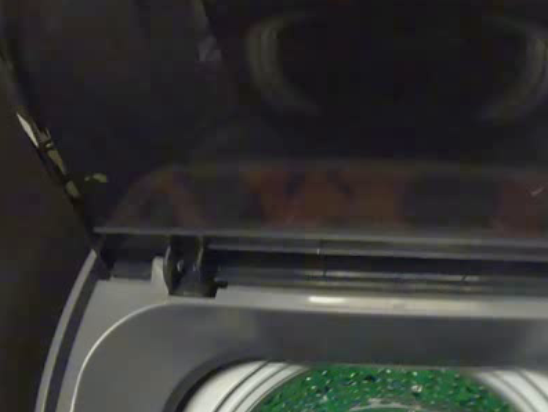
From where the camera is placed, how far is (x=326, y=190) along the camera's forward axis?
22.0 cm

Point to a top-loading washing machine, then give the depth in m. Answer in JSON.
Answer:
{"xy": [112, 401], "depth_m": 0.238}

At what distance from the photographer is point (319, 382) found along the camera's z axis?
0.842 ft

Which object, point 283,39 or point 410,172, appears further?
point 410,172

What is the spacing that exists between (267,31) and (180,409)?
0.261 m

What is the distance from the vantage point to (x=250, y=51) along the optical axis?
0.185 meters

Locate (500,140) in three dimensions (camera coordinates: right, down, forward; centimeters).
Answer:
(9.5, -3.5, 17.7)

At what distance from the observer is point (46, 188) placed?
0.940 ft

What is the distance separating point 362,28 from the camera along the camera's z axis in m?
0.165

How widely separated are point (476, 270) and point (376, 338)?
7.0 cm

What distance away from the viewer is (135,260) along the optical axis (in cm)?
27.9

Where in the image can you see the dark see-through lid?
(416, 57)

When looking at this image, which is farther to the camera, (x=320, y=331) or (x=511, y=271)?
(x=320, y=331)

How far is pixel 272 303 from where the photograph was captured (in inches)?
9.27

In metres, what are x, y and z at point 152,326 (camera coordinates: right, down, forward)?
(-0.076, 0.077, 0.255)

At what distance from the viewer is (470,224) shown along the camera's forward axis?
207 millimetres

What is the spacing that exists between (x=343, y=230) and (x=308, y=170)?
0.041 meters

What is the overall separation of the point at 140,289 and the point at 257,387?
0.337ft

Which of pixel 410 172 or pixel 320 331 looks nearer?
pixel 410 172
